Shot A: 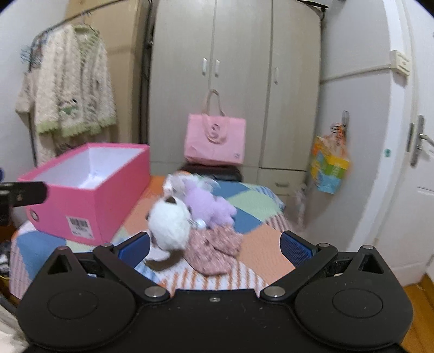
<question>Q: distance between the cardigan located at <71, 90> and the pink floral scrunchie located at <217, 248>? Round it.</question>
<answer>1.05 meters</answer>
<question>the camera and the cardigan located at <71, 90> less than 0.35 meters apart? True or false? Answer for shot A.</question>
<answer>False</answer>
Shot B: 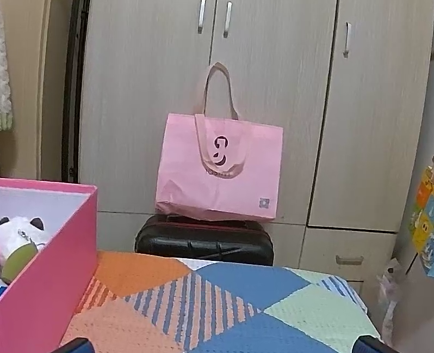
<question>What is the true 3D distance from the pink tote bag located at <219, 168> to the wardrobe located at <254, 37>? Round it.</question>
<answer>0.40 meters</answer>
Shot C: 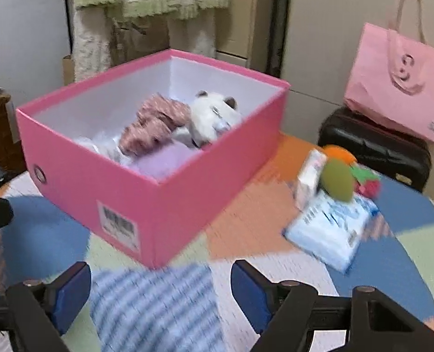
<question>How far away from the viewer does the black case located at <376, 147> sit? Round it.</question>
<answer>0.89 meters</answer>
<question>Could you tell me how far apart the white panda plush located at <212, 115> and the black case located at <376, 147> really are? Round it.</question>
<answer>0.63 meters</answer>
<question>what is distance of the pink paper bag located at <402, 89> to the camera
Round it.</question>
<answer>0.86 meters</answer>
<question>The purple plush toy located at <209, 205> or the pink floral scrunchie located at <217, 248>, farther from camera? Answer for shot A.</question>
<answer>The purple plush toy</answer>
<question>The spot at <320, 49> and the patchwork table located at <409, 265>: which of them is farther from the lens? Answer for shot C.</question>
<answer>The spot at <320, 49></answer>
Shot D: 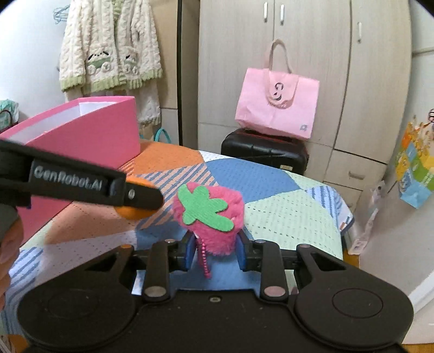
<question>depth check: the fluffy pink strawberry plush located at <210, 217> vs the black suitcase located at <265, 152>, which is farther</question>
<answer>The black suitcase</answer>
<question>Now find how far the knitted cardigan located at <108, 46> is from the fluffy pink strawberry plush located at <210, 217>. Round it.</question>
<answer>0.99 meters</answer>
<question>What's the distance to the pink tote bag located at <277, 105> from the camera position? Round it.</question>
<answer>0.73 meters</answer>
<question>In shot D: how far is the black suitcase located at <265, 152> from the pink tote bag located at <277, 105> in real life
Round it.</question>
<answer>0.20 meters</answer>
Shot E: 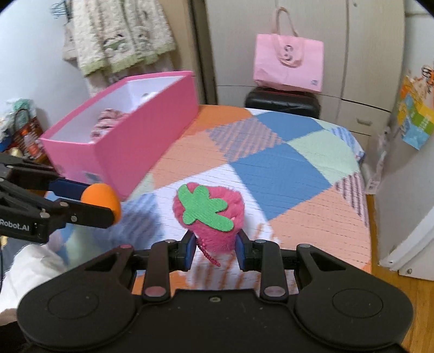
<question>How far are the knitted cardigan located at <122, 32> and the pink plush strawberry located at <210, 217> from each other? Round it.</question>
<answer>1.04 meters</answer>
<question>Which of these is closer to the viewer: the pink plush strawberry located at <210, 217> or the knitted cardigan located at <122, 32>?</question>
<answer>The pink plush strawberry</answer>
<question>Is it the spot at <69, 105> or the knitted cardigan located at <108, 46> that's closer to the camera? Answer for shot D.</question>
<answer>The spot at <69, 105></answer>
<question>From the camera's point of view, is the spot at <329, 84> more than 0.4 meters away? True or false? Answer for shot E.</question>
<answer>True</answer>
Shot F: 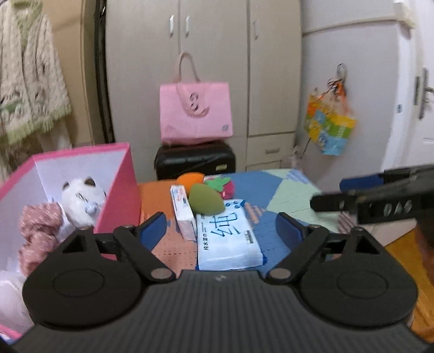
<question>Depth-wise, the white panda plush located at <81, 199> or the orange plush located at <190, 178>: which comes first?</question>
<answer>The white panda plush</answer>
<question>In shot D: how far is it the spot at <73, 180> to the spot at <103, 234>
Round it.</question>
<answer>0.16 meters</answer>
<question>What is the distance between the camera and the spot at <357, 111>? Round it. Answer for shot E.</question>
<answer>0.87 meters</answer>
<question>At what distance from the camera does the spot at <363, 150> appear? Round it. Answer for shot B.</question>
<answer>1.22 meters</answer>
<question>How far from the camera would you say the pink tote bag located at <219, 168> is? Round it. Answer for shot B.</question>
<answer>1.06 meters</answer>
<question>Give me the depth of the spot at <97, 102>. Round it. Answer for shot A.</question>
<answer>1.00 meters</answer>
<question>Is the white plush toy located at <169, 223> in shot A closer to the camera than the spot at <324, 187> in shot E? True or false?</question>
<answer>False</answer>
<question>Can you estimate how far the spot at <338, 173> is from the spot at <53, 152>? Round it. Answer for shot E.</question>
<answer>0.48 meters</answer>
